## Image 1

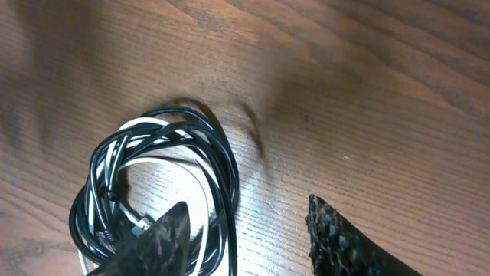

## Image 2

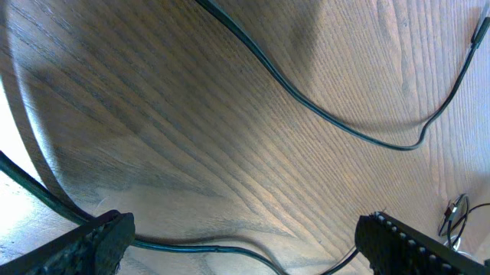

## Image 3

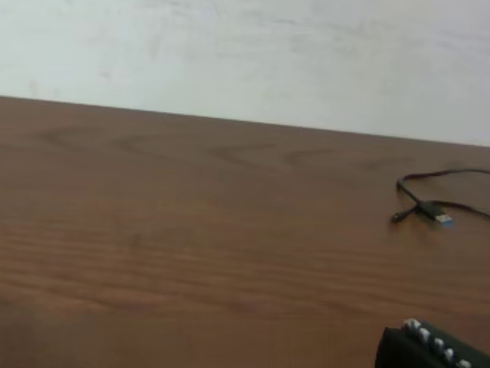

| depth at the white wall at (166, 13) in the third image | 20.5 inches. |
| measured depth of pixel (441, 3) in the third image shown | 23.8 inches. |
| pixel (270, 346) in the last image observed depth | 12.4 inches. |
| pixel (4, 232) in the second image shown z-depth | 4.5 inches. |
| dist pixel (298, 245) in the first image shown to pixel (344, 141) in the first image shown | 3.2 inches. |
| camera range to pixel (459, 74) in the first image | 6.4 inches. |
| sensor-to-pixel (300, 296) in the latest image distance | 14.4 inches. |
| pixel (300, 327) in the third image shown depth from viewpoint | 13.3 inches. |
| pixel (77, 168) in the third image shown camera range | 17.0 inches. |
